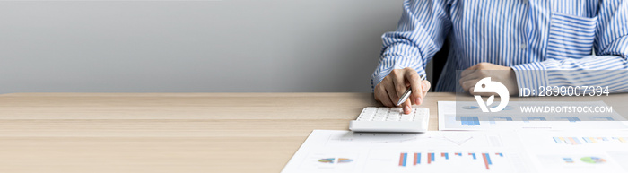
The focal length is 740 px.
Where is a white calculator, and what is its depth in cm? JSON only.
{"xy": [391, 120], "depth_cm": 110.4}
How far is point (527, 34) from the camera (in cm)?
162.4
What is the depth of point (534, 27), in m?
1.62
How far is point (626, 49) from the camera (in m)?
1.49
